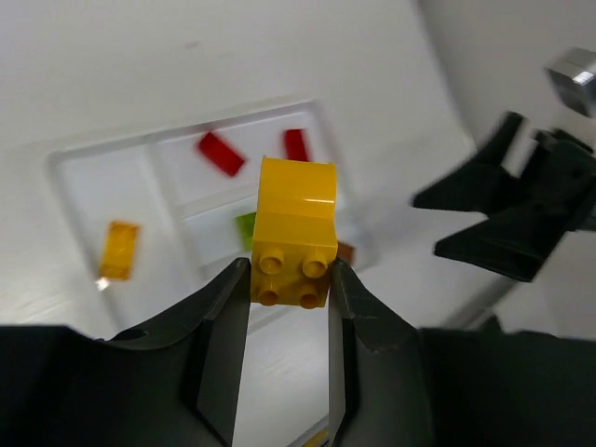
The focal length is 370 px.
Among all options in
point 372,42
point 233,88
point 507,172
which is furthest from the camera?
point 372,42

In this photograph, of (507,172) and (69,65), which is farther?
(69,65)

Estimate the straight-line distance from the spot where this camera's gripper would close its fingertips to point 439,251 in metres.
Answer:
0.199

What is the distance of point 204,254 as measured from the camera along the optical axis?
465 millimetres

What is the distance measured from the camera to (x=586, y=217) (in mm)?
274

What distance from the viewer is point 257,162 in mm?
528

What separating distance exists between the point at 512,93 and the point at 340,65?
36.3cm

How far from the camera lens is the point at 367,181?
2.093 feet

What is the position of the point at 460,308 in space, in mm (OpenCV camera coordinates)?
(318, 160, 713)

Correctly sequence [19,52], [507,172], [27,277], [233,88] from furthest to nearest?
[233,88] → [19,52] → [27,277] → [507,172]

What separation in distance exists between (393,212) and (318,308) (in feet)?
0.769

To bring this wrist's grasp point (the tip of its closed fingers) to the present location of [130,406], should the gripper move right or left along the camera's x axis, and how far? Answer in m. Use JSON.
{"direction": "left", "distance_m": 0.019}

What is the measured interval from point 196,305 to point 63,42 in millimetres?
472

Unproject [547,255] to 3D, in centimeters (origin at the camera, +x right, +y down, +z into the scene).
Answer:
(19.4, 2.2, 28.2)

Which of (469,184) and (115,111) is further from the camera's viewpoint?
(115,111)

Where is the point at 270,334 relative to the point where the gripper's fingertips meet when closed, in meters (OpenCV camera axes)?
(-0.031, 0.130, 0.348)

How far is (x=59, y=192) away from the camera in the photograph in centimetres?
39.5

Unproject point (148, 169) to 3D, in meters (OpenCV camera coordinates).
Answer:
(-0.183, -0.070, 0.447)

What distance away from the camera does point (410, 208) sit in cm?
68.4

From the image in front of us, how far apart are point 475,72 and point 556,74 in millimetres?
570

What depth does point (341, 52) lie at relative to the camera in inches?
25.86

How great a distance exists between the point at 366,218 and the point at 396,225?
0.070 metres

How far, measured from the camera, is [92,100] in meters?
0.428

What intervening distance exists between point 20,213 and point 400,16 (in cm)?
77.4

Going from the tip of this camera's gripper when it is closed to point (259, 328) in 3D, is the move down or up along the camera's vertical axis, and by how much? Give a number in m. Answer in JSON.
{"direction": "down", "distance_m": 0.119}

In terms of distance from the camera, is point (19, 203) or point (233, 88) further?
point (233, 88)

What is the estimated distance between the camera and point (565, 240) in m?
0.748
